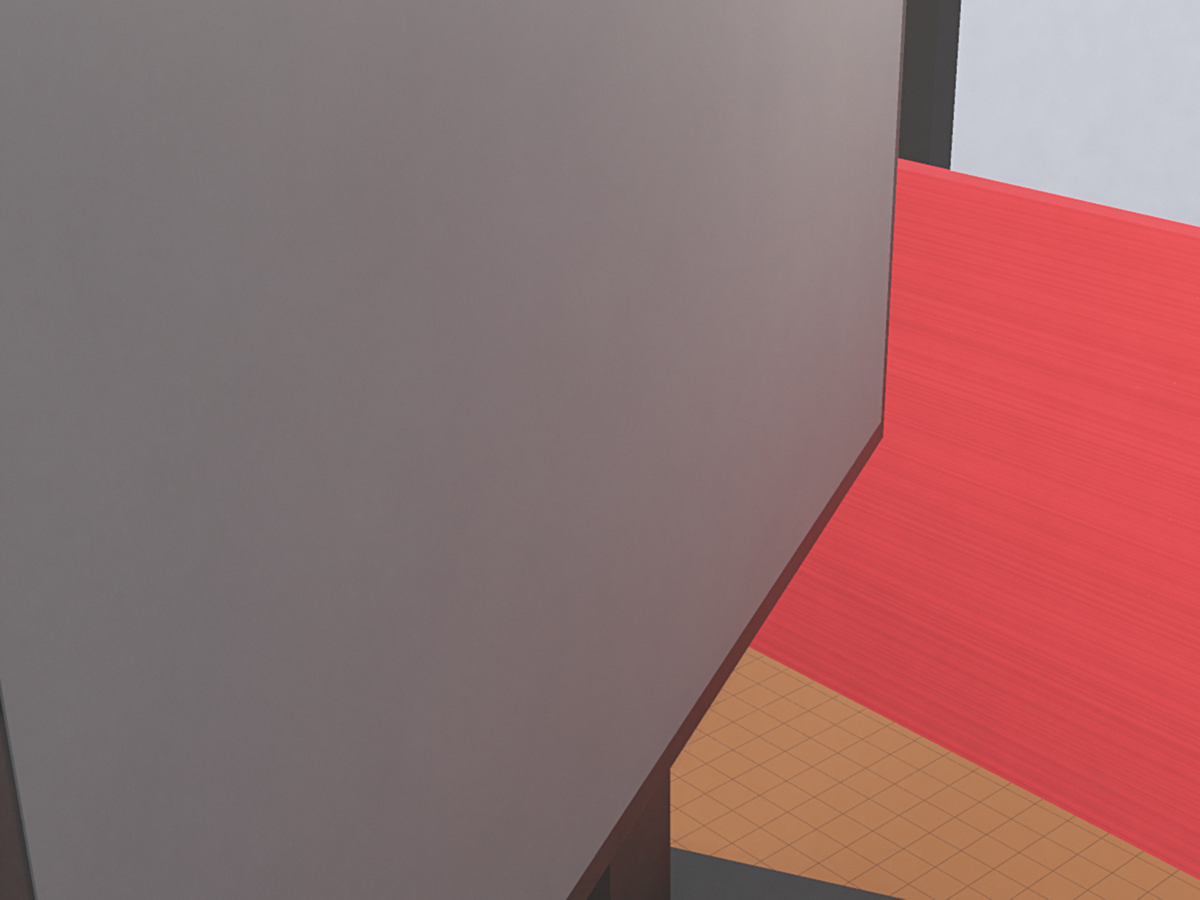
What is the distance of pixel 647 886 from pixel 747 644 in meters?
0.093

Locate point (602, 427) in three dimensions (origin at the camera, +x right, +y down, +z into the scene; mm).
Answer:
(1, -6, 453)

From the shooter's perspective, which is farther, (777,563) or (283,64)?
(777,563)

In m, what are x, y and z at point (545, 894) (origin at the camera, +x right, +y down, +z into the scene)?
(-0.014, 0.116, 0.460)

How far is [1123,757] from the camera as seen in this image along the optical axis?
115.4 cm

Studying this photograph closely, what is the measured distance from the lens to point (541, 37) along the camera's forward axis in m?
0.385

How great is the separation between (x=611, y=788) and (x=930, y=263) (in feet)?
2.408

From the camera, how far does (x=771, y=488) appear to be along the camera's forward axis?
0.620 meters

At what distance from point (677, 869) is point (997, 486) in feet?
1.828

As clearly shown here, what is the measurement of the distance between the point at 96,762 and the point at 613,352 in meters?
0.215

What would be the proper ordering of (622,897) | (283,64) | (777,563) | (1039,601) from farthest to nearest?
(1039,601) > (777,563) > (622,897) > (283,64)

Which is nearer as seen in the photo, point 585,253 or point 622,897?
point 585,253

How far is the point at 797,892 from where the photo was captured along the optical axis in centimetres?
67.3

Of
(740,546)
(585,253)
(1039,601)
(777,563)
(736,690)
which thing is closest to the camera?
(585,253)

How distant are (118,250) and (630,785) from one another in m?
0.299

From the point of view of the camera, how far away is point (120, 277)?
0.843ft

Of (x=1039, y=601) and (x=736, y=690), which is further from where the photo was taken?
(x=1039, y=601)

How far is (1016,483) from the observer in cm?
116.1

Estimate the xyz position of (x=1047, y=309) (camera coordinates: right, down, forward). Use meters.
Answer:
(0.280, -0.088, 1.104)

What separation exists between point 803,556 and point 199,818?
41.2cm

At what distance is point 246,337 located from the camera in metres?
0.290

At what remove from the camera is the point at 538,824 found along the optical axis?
44.8cm

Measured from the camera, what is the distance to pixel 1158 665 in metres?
1.113
